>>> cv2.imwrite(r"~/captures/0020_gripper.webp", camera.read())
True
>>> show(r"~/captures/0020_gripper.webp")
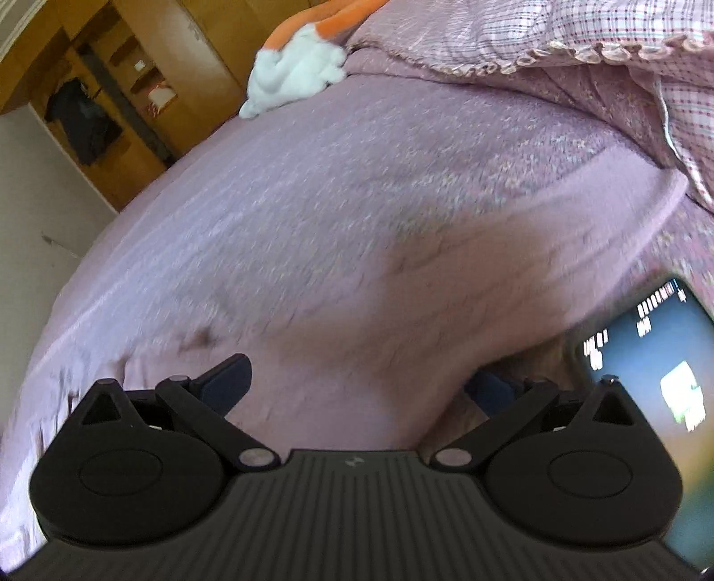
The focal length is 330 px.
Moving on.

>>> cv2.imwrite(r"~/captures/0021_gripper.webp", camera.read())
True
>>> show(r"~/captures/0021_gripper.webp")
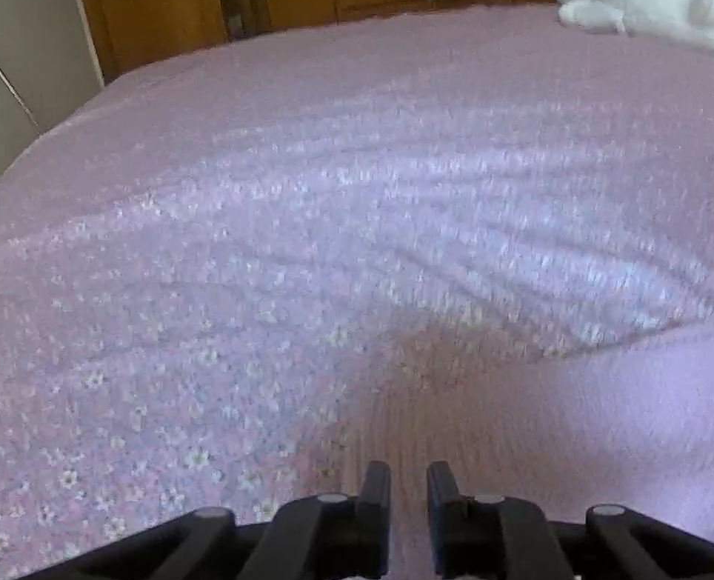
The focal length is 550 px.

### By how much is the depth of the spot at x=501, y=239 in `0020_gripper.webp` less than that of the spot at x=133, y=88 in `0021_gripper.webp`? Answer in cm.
72.9 centimeters

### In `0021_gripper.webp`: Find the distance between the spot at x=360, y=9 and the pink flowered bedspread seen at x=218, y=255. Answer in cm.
228.7 centimeters

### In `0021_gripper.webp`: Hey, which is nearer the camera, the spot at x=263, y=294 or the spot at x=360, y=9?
The spot at x=263, y=294

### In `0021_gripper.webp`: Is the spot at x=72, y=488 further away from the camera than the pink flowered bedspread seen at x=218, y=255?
Nope

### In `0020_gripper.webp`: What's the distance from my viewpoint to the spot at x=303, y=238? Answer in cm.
27.8 centimeters

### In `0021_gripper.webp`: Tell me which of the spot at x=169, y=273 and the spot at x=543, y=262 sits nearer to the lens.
The spot at x=543, y=262

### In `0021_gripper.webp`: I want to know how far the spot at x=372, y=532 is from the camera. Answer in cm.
9.4 centimeters

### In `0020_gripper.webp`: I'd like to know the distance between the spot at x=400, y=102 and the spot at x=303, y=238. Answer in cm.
25.9 centimeters

